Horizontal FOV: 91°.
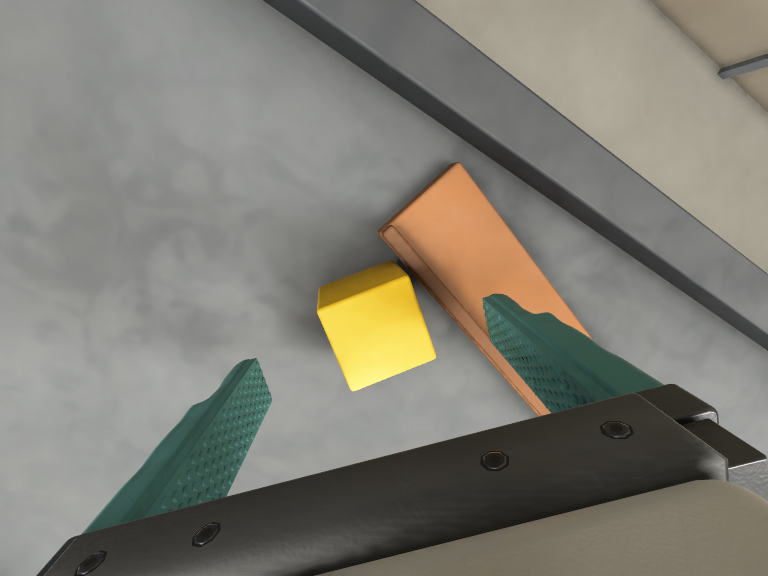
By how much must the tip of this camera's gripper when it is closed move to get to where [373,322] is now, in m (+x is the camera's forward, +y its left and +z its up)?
(0.002, 0.001, 0.013)

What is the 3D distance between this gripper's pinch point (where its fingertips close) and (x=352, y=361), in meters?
0.014

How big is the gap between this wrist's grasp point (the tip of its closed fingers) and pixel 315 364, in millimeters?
69

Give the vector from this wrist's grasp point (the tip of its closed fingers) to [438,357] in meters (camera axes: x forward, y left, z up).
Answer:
(0.066, -0.040, -0.016)

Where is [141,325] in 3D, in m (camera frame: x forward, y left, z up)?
(0.216, 0.139, -0.021)

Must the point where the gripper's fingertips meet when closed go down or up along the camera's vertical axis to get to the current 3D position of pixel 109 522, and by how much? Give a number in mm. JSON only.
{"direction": "down", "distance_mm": 26}

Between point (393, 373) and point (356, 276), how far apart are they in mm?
59

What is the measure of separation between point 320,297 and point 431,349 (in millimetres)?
64

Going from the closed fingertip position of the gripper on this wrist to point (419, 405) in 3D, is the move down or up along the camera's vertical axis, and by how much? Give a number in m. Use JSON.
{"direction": "down", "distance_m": 0.049}

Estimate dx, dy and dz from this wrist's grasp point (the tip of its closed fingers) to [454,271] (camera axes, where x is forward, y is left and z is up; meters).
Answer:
(0.038, -0.046, 0.040)

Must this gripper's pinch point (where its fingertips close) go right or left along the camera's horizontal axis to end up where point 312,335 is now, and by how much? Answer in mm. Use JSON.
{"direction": "left", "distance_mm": 40}

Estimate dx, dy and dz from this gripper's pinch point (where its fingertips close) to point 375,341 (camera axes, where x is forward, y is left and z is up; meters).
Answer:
(0.005, 0.000, 0.003)

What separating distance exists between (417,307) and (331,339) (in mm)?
45

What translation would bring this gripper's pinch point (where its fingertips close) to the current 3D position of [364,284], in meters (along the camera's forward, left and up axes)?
(0.010, 0.006, 0.032)

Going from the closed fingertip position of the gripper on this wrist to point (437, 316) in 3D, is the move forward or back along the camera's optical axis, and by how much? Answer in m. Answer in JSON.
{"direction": "forward", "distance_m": 0.058}

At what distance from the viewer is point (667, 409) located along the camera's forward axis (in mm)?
77

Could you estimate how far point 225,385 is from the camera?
0.156 m

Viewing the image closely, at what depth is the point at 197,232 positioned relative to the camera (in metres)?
0.208

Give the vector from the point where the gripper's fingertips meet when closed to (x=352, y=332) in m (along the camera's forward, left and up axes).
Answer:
(0.002, 0.011, 0.008)

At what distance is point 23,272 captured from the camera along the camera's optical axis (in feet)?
0.657
